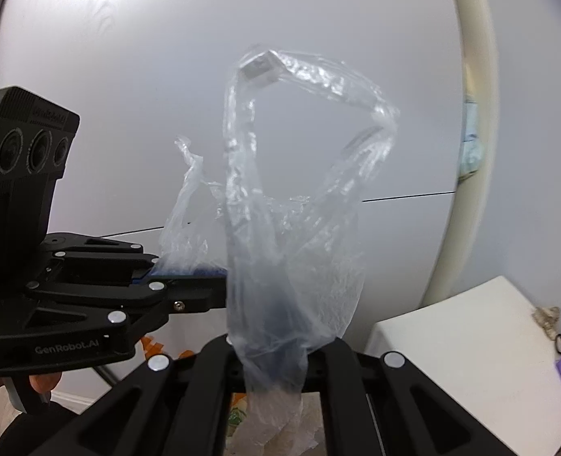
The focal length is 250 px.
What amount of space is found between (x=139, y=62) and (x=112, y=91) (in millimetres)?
61

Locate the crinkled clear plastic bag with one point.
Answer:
[287, 253]

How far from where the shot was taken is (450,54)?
1.029 feet

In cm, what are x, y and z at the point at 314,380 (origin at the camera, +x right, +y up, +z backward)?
(1.1, -4.7, -6.7)

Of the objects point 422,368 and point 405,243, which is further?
point 405,243

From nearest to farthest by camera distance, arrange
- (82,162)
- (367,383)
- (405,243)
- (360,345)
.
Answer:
(367,383) < (82,162) < (405,243) < (360,345)

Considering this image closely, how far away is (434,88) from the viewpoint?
36.4 cm

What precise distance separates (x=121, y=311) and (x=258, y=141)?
1.031ft

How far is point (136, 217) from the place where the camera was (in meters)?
0.371

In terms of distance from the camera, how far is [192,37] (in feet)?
0.887

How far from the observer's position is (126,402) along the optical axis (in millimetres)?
45

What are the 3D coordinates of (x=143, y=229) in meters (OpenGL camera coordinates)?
(-0.237, -0.001, -0.383)

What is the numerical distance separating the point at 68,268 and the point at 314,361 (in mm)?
157

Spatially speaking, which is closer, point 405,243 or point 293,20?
point 293,20

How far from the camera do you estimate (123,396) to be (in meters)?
0.045

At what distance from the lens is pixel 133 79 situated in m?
0.277

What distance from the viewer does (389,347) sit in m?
0.303

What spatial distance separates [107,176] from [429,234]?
0.671 meters
